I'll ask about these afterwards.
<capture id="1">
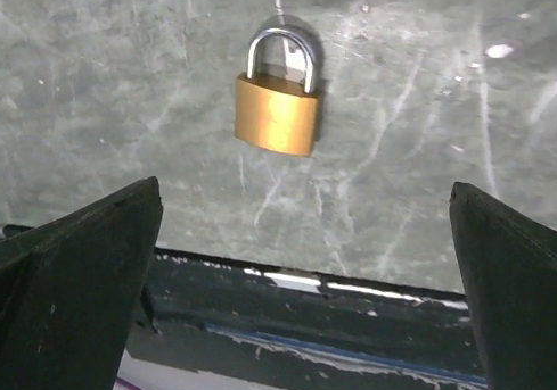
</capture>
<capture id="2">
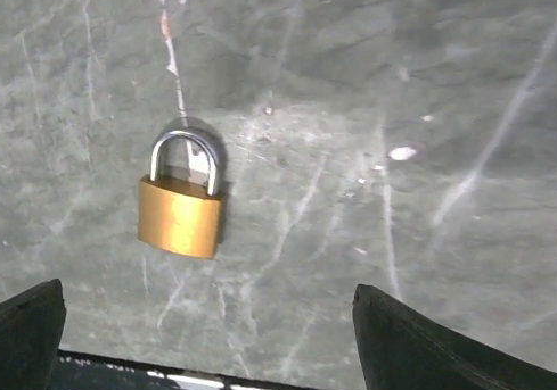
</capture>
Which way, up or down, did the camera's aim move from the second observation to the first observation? down
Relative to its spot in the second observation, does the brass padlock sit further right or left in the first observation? right
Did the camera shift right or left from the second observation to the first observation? left
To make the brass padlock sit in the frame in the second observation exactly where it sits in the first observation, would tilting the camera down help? yes
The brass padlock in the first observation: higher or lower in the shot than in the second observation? higher
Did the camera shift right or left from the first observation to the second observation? right
